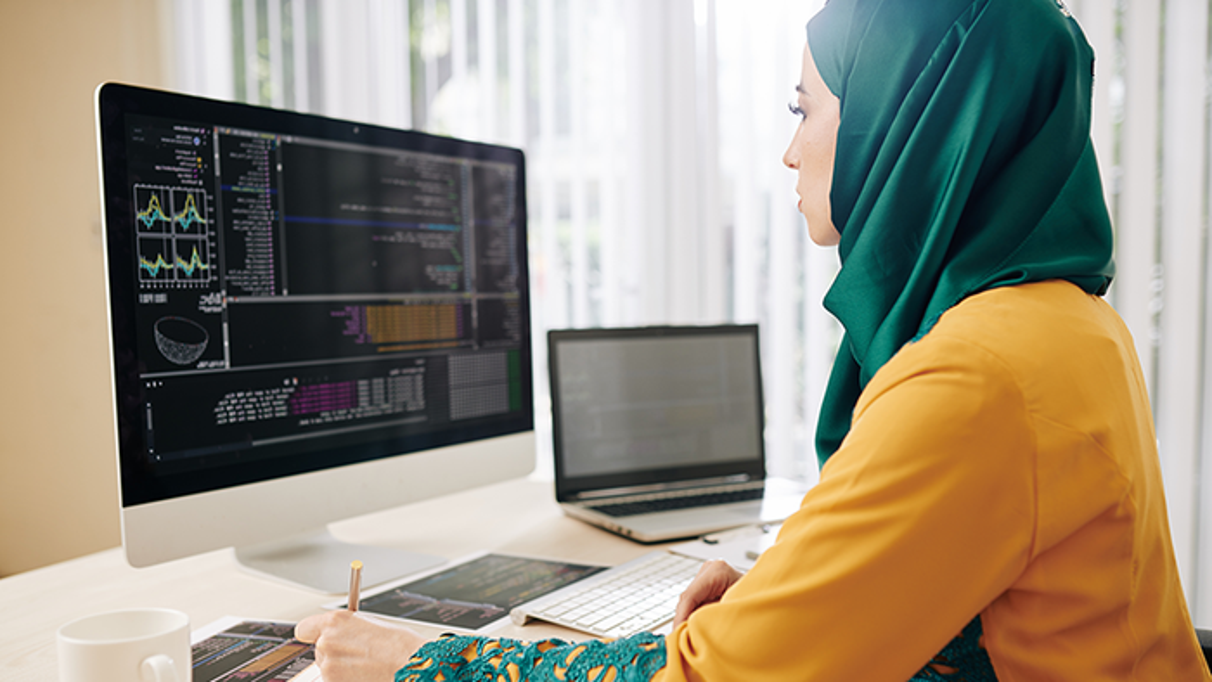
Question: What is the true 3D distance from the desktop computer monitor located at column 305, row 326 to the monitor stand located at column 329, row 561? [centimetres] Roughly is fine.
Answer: 26 centimeters

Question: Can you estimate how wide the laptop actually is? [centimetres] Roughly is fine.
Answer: 39 centimeters

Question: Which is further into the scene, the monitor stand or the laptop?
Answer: The laptop

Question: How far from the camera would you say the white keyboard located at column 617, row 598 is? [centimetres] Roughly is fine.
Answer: 93 centimeters

